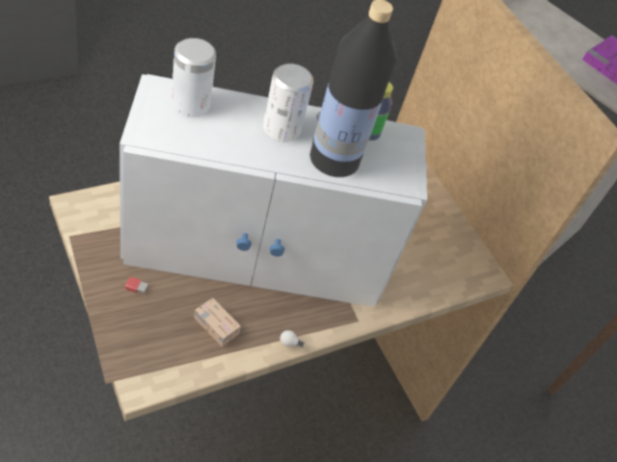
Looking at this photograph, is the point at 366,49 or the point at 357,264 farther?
the point at 357,264

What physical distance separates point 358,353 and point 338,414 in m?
0.20

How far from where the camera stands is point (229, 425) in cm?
203.1

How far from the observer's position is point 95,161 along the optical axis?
250.1 cm

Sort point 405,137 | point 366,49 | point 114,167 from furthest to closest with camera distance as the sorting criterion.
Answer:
point 114,167, point 405,137, point 366,49

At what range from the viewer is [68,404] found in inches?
78.12

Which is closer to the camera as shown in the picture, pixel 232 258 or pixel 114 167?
pixel 232 258

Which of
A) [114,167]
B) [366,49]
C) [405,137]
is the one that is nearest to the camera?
[366,49]

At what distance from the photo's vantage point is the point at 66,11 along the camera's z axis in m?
2.51

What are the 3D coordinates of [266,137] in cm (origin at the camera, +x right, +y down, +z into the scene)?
(-7.2, -16.1, 132.2)

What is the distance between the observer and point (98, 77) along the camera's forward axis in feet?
8.99

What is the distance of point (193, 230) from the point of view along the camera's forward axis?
138.8 centimetres

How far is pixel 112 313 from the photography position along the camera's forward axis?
141.8 centimetres

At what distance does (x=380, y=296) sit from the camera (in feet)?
5.02

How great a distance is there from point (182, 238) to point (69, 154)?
4.090 feet

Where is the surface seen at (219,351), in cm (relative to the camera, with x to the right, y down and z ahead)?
(-16.3, 22.1, 141.1)

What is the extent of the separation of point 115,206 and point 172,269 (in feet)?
0.65

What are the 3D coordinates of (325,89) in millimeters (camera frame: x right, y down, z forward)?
(64, -539, 2932)

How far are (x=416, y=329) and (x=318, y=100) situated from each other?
114.8 cm

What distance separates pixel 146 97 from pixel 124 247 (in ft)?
0.96

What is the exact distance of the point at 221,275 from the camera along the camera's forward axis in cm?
149.0

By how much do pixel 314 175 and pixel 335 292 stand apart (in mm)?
306
